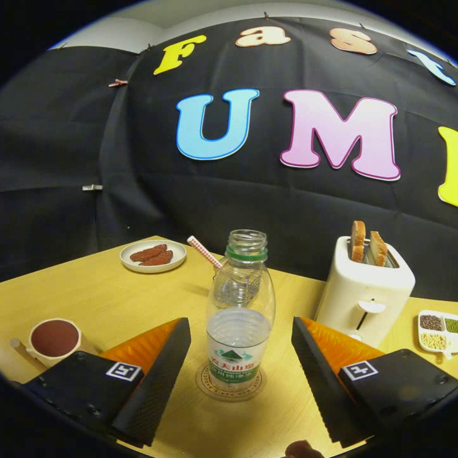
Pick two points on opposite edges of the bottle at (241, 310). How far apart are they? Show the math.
Actual size ≈ 5.2 cm
Edge pixels: (207, 310), (275, 310)
Apparent size = 275 − 207 = 68 px
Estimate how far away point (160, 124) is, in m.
0.704
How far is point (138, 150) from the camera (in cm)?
78.7
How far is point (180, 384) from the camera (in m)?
0.189
